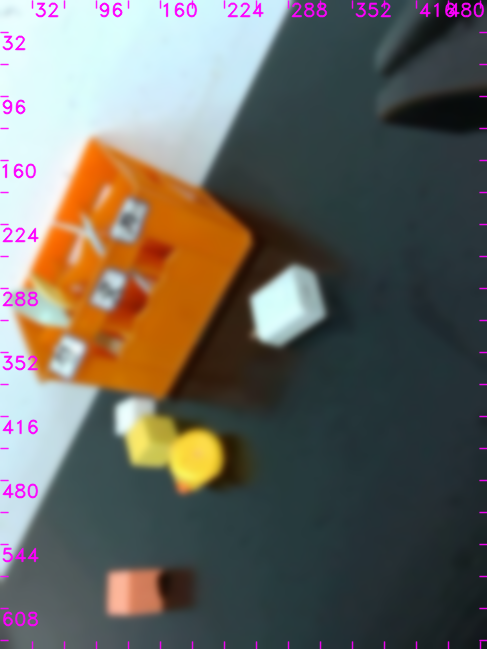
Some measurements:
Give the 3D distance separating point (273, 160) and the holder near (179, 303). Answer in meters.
~0.161 meters
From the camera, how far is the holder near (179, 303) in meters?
It's about 0.566 meters away.
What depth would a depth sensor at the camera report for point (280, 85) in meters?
Roughly 0.600 meters from the viewpoint.
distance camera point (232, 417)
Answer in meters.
It's 0.535 meters away.
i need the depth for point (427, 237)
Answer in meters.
The camera is 0.431 meters from point (427, 237).
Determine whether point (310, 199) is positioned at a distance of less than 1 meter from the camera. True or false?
true
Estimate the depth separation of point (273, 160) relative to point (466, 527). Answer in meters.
I'd say 0.217 meters.
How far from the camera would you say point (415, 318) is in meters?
I'd say 0.423 meters.
